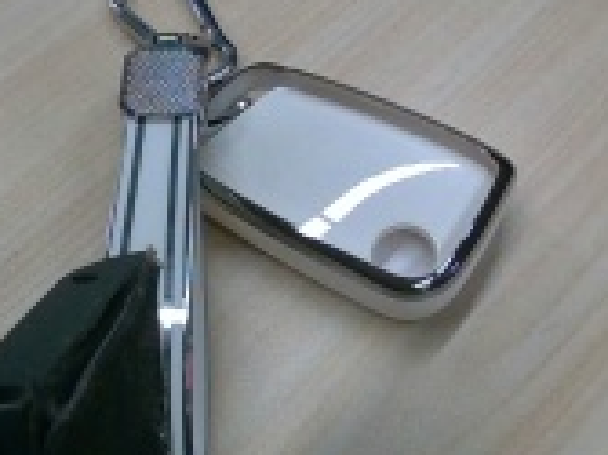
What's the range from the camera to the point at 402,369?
The camera sees the point at 402,369 at a depth of 15.3 centimetres.
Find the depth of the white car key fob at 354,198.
In this image, the depth of the white car key fob at 354,198 is roughly 15.7 centimetres.
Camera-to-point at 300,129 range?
The camera sees the point at 300,129 at a depth of 16.5 centimetres.
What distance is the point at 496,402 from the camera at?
Relative to the camera, the point at 496,402 sits at a depth of 14.9 centimetres.
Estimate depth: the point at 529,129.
The estimated depth of the point at 529,129 from the camera is 18.1 centimetres.
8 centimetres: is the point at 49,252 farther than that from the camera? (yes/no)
Yes.
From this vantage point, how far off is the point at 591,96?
The point at 591,96 lies at roughly 18.5 centimetres from the camera.
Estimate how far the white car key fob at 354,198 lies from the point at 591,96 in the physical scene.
From the point at 591,96 to the white car key fob at 354,198 it is 6.9 centimetres.
